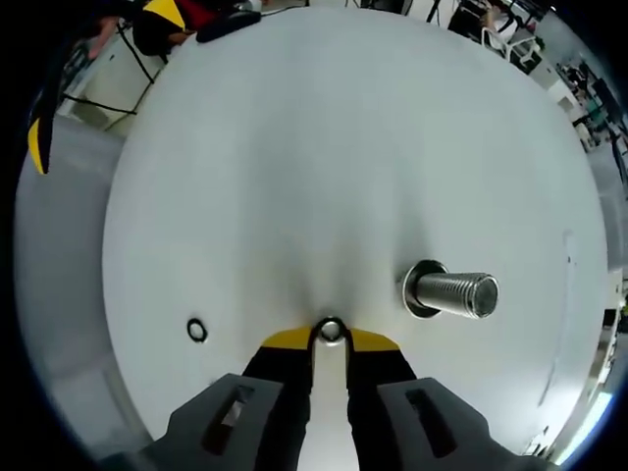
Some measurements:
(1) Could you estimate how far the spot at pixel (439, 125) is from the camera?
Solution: approximately 14.7 centimetres
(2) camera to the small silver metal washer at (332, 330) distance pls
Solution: approximately 12.2 centimetres
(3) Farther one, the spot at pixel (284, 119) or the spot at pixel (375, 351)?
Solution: the spot at pixel (284, 119)
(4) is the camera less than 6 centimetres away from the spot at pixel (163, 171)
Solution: no
